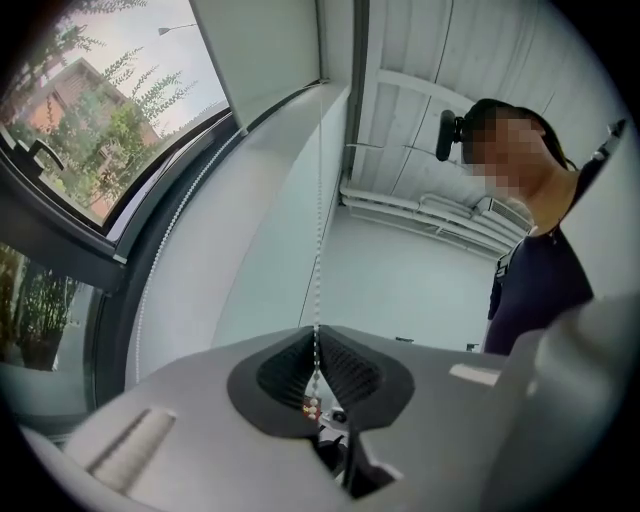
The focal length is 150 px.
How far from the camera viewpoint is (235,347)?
0.225 feet

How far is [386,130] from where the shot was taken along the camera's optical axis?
122.9 centimetres

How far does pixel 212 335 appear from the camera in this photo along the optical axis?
0.586 ft

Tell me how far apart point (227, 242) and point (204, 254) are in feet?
0.166

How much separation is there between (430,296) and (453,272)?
0.610 metres

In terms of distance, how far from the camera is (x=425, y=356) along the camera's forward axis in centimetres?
5.2

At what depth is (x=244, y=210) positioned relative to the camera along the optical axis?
0.265 m

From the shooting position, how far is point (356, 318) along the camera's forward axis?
63.42 inches

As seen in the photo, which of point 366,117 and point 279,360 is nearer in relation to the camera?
point 279,360

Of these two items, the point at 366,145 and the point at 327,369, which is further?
the point at 366,145

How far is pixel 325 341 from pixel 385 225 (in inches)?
88.91

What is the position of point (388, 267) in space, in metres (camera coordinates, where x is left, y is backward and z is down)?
(-0.920, -1.831, 0.179)

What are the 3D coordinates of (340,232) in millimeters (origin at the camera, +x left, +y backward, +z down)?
(-320, -2026, -288)

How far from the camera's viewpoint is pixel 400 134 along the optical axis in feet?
3.986

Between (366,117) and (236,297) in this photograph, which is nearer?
(236,297)

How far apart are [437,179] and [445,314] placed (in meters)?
1.764

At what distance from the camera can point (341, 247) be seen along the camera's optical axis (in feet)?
6.374

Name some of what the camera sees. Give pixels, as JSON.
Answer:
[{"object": "bead chain", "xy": [318, 263]}]
